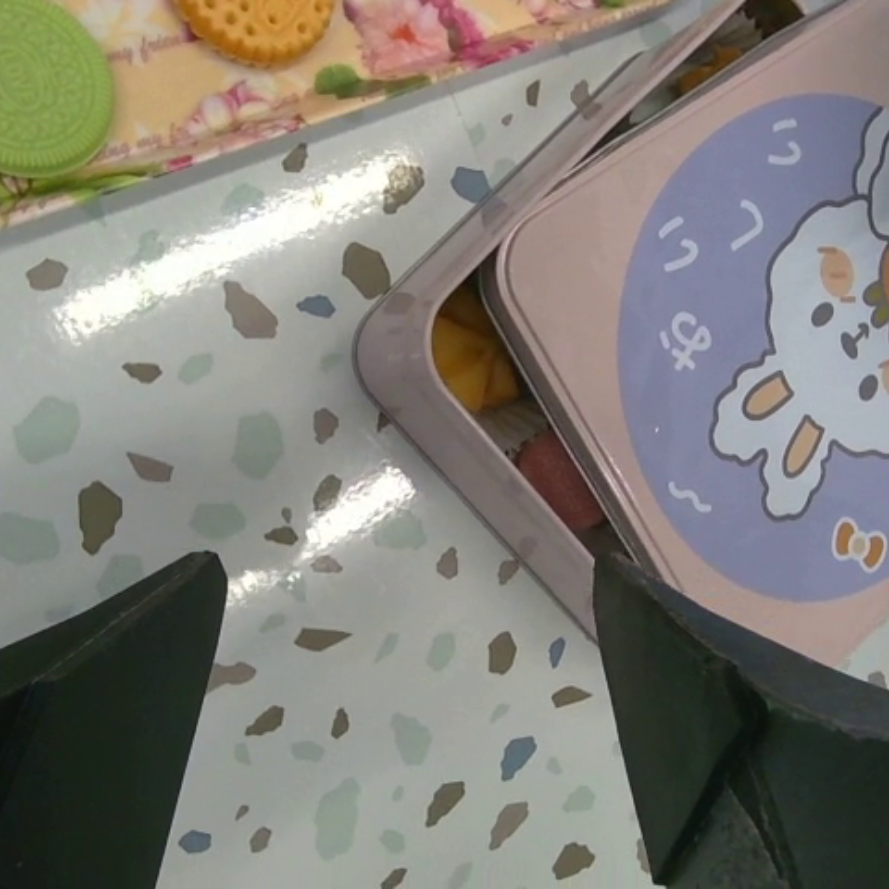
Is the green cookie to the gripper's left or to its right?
left
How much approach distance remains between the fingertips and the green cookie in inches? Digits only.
4.3
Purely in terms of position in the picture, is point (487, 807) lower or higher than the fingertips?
lower
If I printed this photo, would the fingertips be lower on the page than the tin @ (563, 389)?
yes
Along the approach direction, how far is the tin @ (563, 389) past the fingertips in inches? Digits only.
2.4
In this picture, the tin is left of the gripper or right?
right
